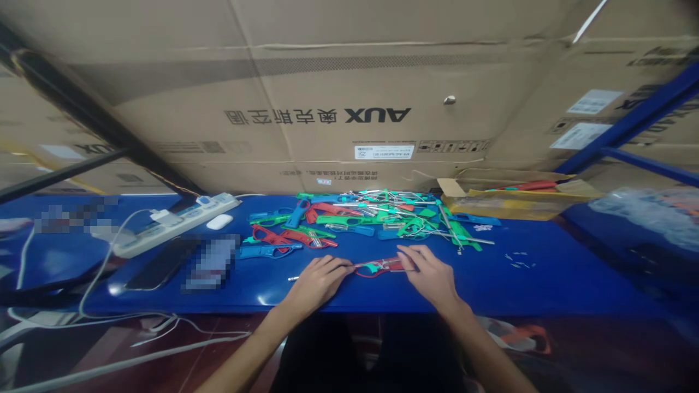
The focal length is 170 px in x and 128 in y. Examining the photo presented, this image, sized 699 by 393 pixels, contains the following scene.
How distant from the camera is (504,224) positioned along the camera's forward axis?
0.489 m

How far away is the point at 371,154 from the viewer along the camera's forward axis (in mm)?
444

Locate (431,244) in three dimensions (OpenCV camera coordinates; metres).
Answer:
(0.189, 0.159, 0.435)

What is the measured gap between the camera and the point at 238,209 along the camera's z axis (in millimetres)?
545

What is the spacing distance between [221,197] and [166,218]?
142 mm

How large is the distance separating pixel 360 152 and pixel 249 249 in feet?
1.377

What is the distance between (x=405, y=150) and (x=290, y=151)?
291mm

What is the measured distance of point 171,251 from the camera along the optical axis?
1.260 ft

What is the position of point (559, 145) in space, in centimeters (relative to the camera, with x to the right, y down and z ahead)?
(50.3, -16.7, 43.3)

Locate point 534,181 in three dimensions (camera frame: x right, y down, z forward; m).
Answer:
(0.511, -0.058, 0.501)

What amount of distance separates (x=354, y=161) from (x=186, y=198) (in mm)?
580

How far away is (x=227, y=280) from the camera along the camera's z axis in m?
0.456

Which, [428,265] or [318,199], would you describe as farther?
[318,199]

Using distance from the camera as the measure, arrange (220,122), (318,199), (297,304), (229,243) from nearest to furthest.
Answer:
(297,304), (220,122), (229,243), (318,199)

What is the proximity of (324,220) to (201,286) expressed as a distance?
0.292 m

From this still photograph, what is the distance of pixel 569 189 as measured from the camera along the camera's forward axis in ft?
1.577

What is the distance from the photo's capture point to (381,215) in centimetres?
49.8

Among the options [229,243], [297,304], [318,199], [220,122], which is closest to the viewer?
[297,304]

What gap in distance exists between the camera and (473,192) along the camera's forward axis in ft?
1.409

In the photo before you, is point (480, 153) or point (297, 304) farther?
point (480, 153)

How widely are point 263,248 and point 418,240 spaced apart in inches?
15.13

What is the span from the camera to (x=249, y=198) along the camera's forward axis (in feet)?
1.922

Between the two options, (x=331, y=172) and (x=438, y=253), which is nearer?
(x=438, y=253)
